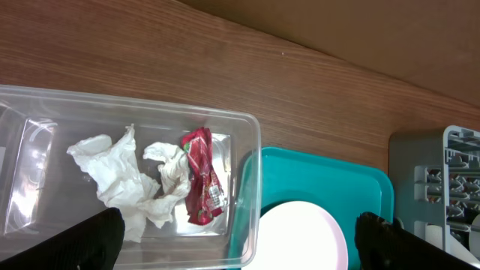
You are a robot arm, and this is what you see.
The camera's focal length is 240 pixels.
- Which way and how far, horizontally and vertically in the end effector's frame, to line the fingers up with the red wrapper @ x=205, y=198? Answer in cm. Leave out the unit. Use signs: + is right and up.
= [-5.0, -15.9]
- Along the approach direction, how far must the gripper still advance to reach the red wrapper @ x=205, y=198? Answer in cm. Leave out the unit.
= 19.9
